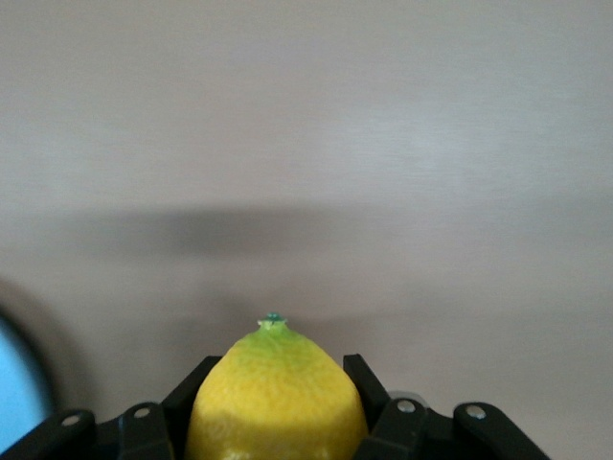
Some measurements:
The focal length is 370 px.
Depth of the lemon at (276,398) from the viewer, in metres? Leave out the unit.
0.106
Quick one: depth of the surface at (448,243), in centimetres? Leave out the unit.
21.9
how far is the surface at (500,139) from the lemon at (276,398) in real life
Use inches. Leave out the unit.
7.4
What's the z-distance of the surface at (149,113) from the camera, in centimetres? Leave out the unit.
22.1
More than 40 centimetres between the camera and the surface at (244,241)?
no
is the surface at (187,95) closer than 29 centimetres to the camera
yes
